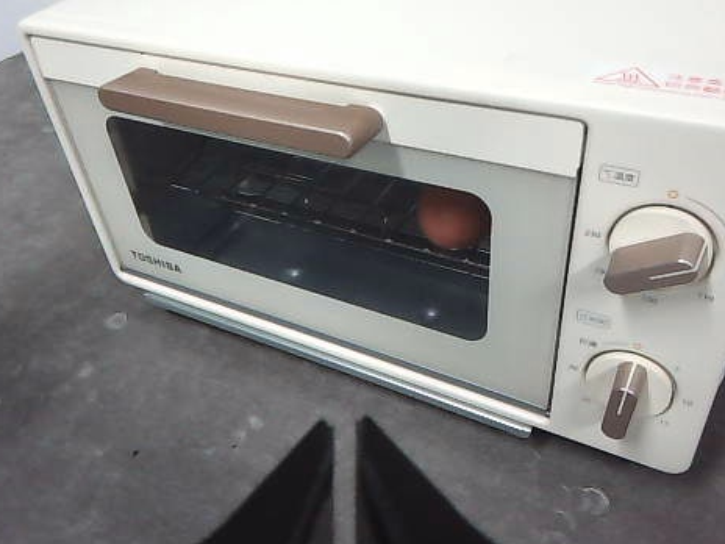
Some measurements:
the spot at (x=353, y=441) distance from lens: 39.0 centimetres
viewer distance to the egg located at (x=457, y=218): 32.7 centimetres
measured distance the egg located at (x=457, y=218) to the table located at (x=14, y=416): 29.3 centimetres
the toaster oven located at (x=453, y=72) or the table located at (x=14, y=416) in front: the toaster oven
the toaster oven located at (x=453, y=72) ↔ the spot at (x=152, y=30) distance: 15.4 centimetres
